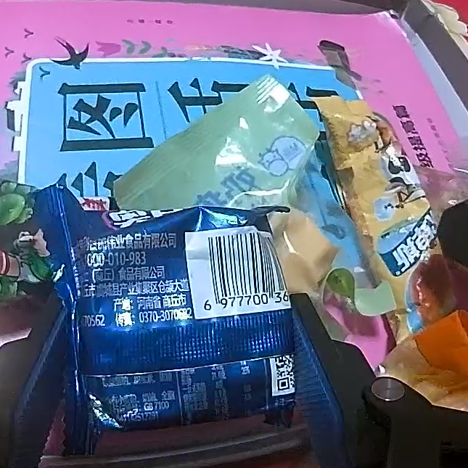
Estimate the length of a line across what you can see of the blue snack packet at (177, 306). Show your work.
Actual size ~ 5.2 cm
Edge pixels: (71, 319), (287, 293)
Size in the image = sqrt((287 - 71)**2 + (319 - 293)**2) = 218 px
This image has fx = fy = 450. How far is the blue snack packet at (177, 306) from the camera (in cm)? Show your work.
Distance from the camera = focal length * actual size / size in the image = 450 * 5.2 / 218 = 10.7 cm
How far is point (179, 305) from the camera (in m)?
0.102
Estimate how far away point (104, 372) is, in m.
0.096
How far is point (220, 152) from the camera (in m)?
0.147
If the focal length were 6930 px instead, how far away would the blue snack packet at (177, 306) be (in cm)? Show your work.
Distance from the camera = focal length * actual size / size in the image = 6930 * 5.2 / 218 = 165.3 cm
